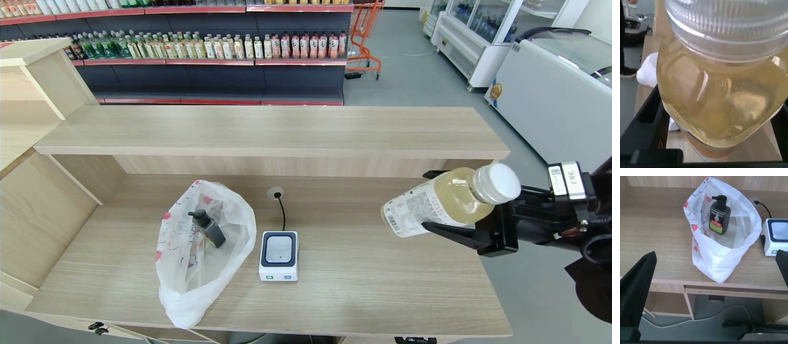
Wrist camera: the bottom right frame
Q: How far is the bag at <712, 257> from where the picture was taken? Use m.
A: 0.390 m
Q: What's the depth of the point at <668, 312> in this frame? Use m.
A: 0.978 m
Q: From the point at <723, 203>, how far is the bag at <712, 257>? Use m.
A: 0.184 m
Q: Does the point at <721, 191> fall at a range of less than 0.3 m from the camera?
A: No
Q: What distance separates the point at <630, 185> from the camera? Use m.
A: 0.711 m
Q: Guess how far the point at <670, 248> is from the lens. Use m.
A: 0.519 m
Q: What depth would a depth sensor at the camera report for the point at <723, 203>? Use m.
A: 0.467 m
